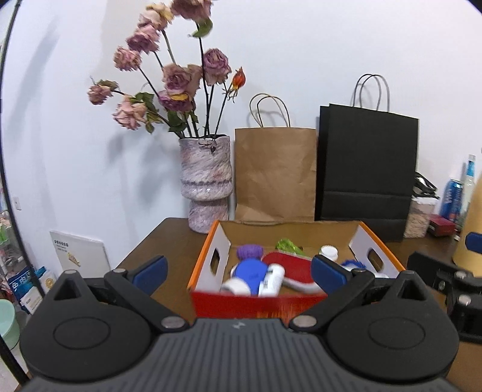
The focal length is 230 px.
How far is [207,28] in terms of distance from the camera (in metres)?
0.282

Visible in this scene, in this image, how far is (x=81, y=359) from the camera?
0.034m

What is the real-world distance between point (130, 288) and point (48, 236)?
1261 millimetres

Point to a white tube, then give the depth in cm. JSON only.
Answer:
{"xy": [272, 282], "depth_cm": 32.1}

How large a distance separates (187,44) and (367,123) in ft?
1.711

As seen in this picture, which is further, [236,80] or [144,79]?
[144,79]

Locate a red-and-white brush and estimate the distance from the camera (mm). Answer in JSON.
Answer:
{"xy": [289, 267], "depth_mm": 355}

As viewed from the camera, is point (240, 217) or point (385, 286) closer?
point (385, 286)

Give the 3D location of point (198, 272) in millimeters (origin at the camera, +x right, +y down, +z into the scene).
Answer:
(-60, 101, 304)

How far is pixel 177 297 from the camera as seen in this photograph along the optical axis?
34.3 centimetres

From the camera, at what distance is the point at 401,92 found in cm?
46.7

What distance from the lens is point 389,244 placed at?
1.577ft

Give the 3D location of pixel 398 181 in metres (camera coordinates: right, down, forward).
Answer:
(0.383, -0.047, 0.447)

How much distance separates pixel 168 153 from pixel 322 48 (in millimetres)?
531

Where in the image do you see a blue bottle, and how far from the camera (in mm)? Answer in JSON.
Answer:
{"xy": [250, 273], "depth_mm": 346}

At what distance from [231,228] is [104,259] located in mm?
676

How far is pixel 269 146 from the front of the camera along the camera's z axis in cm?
53.0

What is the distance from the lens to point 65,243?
2.730ft

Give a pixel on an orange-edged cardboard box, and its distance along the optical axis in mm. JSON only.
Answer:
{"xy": [205, 250], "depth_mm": 360}

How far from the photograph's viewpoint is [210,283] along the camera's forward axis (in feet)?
1.082

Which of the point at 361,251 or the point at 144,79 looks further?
the point at 144,79

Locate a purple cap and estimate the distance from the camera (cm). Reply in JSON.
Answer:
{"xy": [249, 251], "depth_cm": 43.0}

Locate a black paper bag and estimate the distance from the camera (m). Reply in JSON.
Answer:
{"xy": [367, 168], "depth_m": 0.457}
